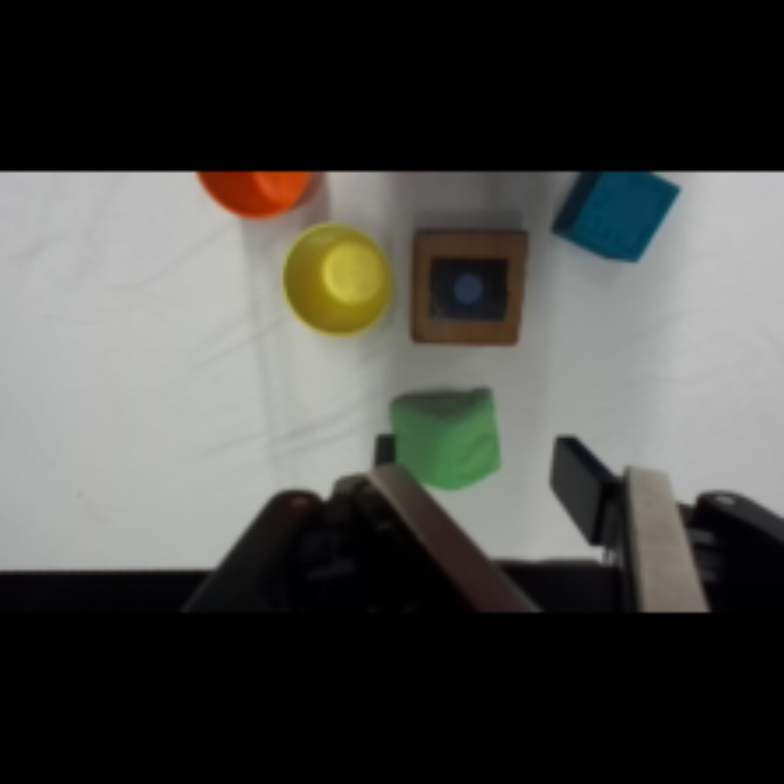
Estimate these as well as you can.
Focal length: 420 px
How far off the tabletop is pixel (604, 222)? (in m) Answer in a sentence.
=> Its height is 0.055 m.
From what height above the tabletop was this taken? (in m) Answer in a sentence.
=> It's 0.385 m up.
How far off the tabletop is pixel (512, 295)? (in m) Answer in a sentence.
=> It's 0.041 m up.
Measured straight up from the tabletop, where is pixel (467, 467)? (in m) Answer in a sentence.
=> It's 0.035 m up.
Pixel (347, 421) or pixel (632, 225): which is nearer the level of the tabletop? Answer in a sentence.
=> It's pixel (347, 421).
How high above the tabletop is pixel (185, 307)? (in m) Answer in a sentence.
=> It's 0.000 m up.
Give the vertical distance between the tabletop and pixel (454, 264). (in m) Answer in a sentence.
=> Its height is 0.040 m.
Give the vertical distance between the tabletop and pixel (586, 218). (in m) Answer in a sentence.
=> Its height is 0.054 m.
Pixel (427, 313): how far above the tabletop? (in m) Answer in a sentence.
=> Its height is 0.041 m.
